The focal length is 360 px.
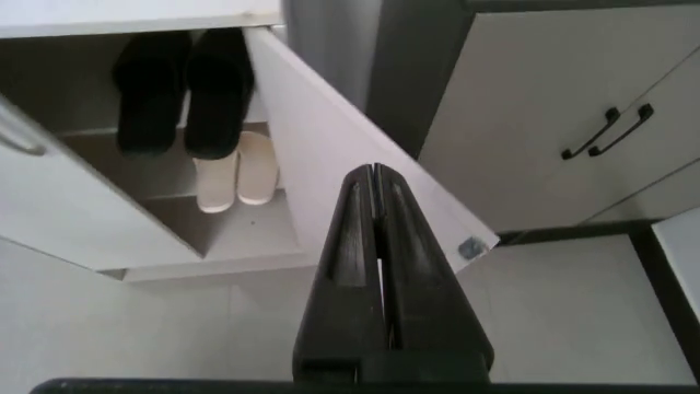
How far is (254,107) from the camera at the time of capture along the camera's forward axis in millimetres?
548

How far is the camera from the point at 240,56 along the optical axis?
1.668 ft
